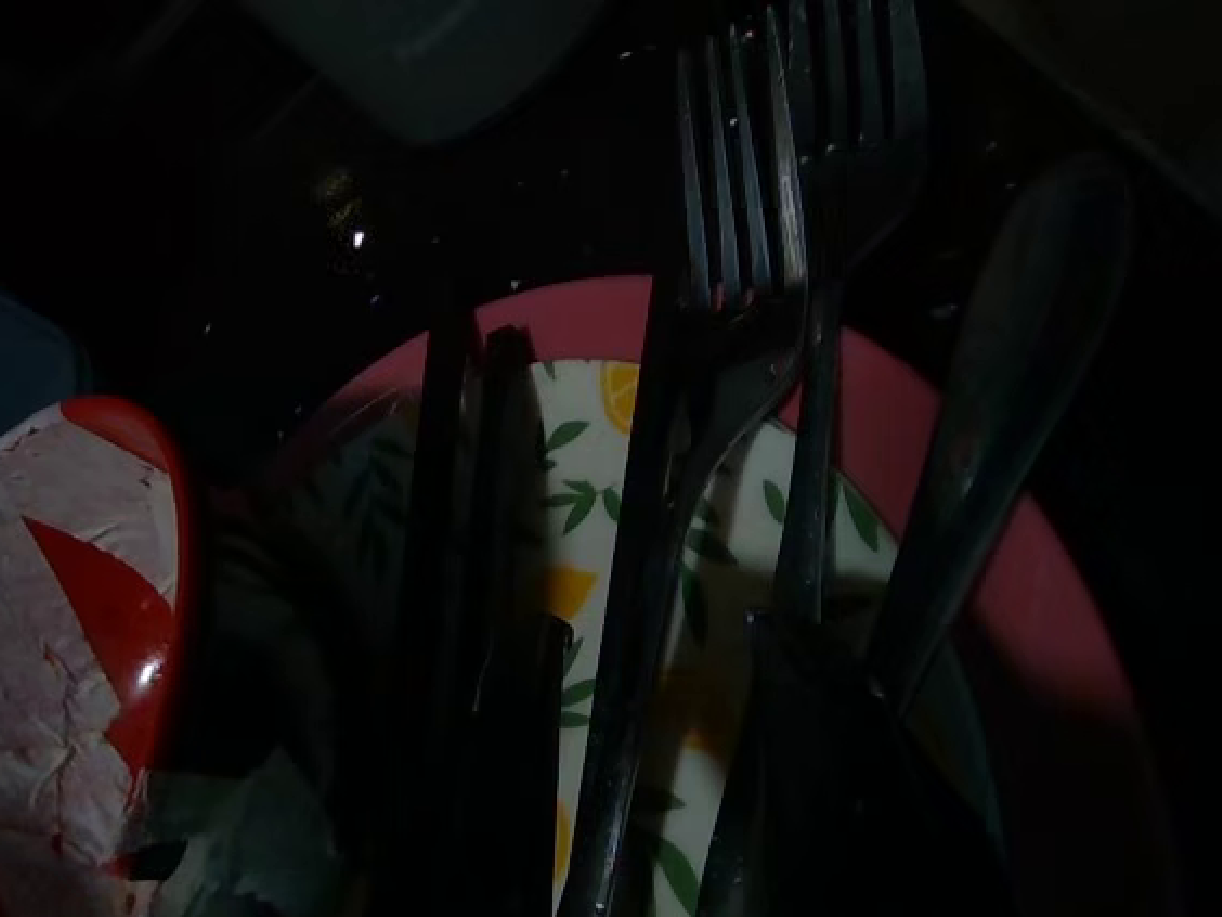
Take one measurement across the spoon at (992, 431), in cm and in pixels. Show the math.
Real span ≈ 1.3 cm
Edges: (940, 409), (1040, 452)
Span in pixels = √((1040 - 940)² + (452 - 409)²) = 109 px
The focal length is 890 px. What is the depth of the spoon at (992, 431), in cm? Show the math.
Depth = focal length × real span / span in pixels = 890 × 1.3 / 109 = 10.6 cm
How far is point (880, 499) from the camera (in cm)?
12.9
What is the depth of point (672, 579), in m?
0.140
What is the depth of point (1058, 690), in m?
0.104
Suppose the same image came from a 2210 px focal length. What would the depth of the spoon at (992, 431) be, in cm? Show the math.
Depth = focal length × real span / span in pixels = 2210 × 1.3 / 109 = 26.4 cm
